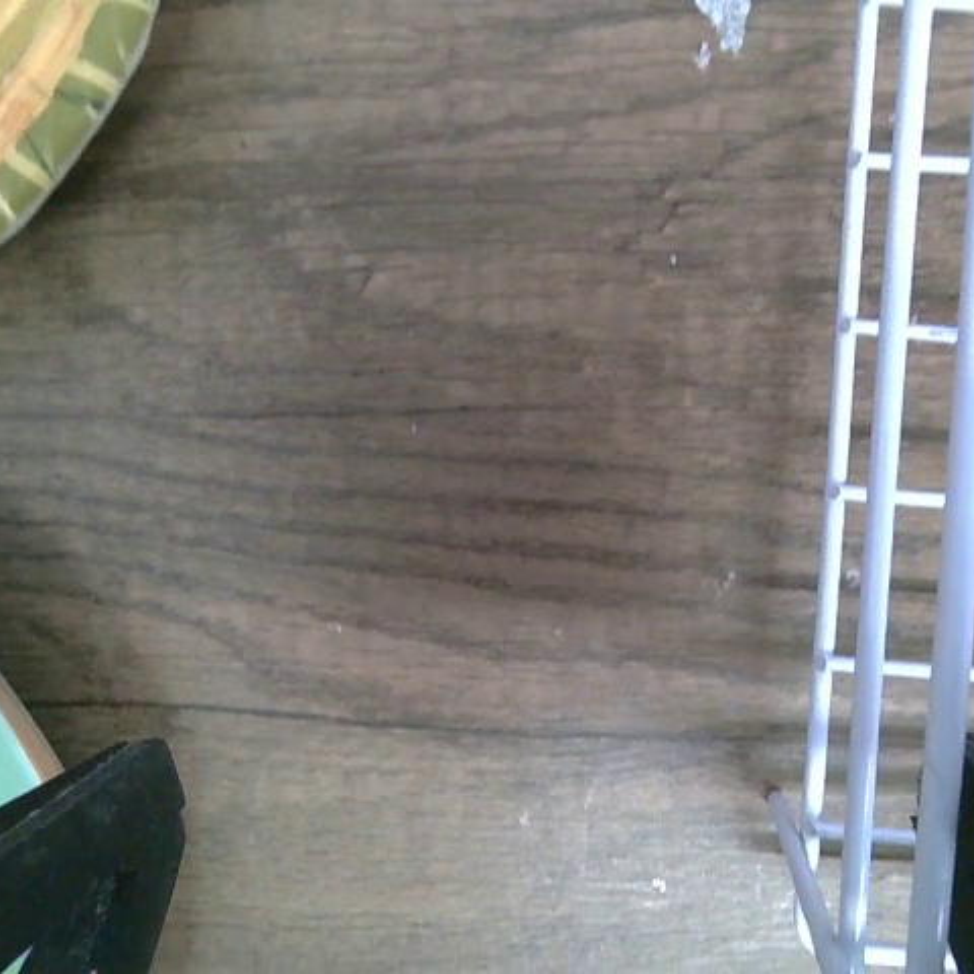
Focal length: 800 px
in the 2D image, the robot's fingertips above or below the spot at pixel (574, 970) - Above.
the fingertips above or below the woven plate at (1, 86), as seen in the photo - Below.
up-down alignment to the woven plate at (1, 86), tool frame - Up 0.08 m.
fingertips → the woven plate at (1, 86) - 0.15 m.
